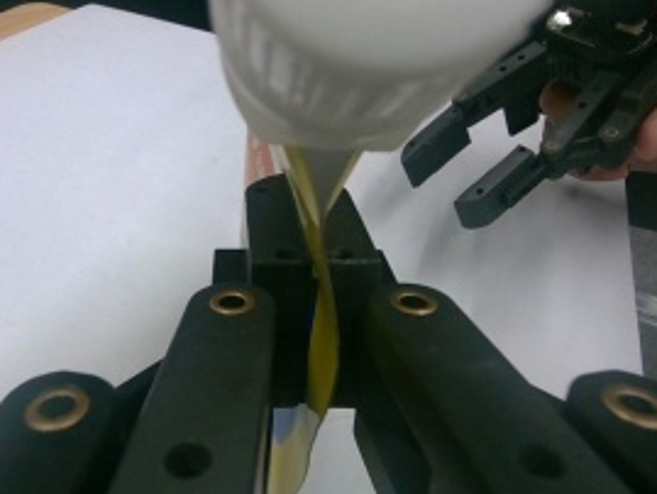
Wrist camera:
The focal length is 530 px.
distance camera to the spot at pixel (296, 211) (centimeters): 10.0
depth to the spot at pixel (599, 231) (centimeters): 35.1
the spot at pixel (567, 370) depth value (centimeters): 26.2
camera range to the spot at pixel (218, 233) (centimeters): 29.3
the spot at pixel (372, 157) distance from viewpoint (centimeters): 37.9
